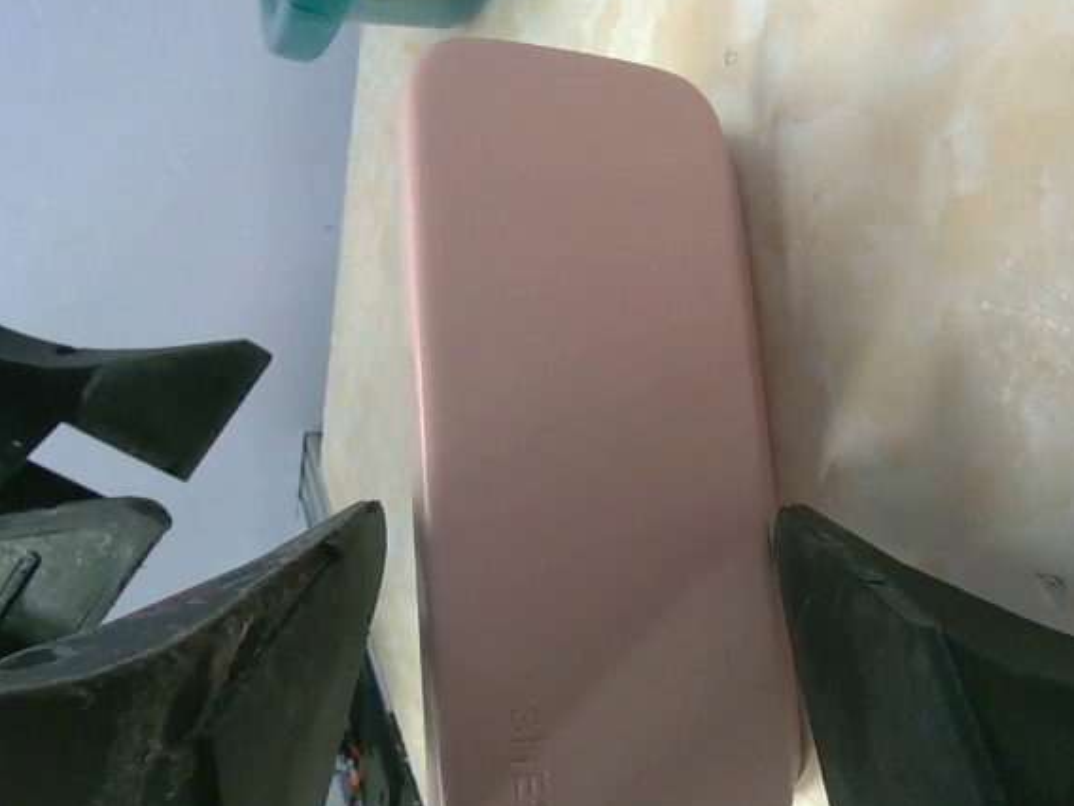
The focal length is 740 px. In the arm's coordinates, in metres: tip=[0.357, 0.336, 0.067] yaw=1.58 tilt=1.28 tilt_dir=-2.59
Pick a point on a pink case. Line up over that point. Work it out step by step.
Pink case: at (611, 699)
Going straight down, the gripper lands at: (582, 513)
Error right in the image ≈ 0.017 m
Error up in the image ≈ -0.032 m
Image right, in the arm's axes = (cos(yaw), sin(yaw)) = (cos(1.58), sin(1.58)) = (-0.009, 1.000)
Image up, in the arm's axes = (-sin(yaw), cos(yaw)) = (-1.000, -0.009)
Move = error right · image right + error up · image up = 0.017 · (-0.009, 1.000) + (-0.032) · (-1.000, -0.009) = (0.032, 0.017) m
Goal = tip + move = (0.357, 0.336) + (0.032, 0.017) = (0.389, 0.353) m
Distance to move = √(0.032² + 0.017²) = 0.036 m
Lined up before moving (within 0.02 m)? 0.036 ≥ 0.02, so no
